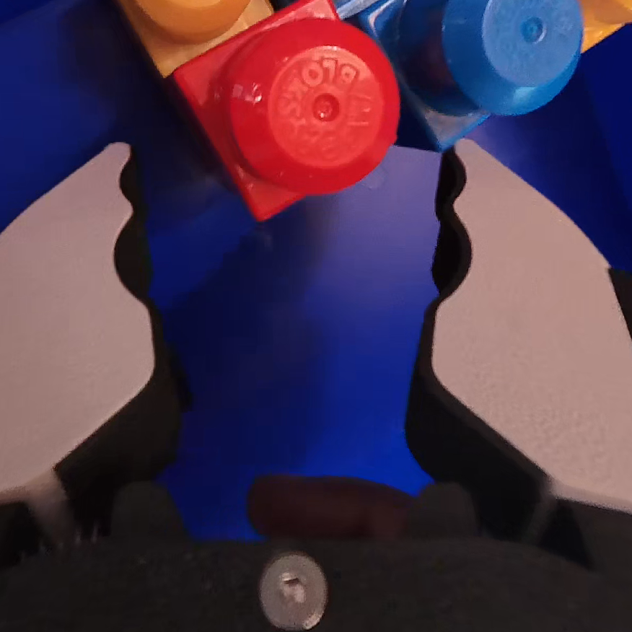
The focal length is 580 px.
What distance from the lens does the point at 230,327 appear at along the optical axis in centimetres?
19.3

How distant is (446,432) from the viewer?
0.251ft

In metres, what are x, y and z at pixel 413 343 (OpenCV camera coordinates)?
(0.034, 0.007, 0.215)

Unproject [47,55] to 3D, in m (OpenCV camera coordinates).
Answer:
(-0.075, -0.073, 0.148)

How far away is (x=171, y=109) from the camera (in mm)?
162

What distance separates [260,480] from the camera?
0.19 meters

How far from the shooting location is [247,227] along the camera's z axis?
0.18m

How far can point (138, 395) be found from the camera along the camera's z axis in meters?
0.07

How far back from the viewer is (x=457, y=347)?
80 millimetres

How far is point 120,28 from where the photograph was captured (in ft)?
0.49

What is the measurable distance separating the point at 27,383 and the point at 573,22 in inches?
3.73

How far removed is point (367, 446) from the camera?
224mm

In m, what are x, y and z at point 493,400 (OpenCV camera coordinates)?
(0.021, 0.009, 0.075)
